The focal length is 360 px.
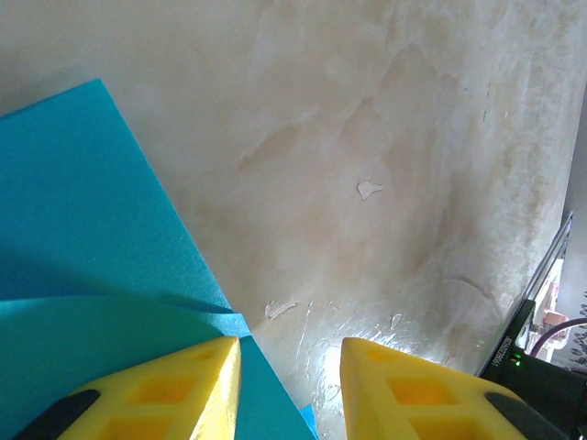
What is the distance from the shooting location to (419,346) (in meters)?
0.195

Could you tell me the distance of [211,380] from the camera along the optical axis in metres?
0.068

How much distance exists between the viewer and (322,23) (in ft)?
0.315

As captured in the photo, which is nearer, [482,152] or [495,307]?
[482,152]

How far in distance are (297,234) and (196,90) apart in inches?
1.94

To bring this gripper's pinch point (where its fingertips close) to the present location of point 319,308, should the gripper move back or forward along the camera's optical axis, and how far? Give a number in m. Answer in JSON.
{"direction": "forward", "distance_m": 0.028}

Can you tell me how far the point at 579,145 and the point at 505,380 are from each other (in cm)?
34.5

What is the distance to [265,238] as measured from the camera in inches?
3.82

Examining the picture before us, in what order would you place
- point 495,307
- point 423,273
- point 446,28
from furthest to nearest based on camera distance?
point 495,307, point 423,273, point 446,28

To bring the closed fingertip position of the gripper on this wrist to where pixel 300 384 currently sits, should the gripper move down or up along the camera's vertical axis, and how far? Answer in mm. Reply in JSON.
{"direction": "down", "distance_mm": 21}

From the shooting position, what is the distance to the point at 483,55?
0.179 meters

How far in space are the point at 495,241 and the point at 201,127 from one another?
0.841 feet

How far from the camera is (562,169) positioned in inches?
15.91

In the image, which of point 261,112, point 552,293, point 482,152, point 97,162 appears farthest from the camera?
point 552,293

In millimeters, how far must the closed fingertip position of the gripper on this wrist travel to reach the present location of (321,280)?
31

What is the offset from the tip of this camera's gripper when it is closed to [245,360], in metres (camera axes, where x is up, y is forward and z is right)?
(-0.003, 0.003, -0.012)

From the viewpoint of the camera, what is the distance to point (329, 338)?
130 mm

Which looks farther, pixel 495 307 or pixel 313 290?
pixel 495 307

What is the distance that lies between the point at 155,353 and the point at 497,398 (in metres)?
0.067

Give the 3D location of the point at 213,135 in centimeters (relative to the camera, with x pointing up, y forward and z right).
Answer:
(1.9, 8.0, -1.6)

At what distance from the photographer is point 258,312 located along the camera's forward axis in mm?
101

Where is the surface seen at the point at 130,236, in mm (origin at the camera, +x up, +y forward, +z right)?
(-2, 69, -30)

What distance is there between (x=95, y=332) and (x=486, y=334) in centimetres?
31.8

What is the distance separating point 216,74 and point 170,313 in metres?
0.053

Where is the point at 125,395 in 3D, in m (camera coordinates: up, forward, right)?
(-0.031, 0.063, -0.029)

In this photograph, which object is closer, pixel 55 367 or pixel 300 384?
pixel 55 367

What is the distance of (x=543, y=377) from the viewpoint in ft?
1.042
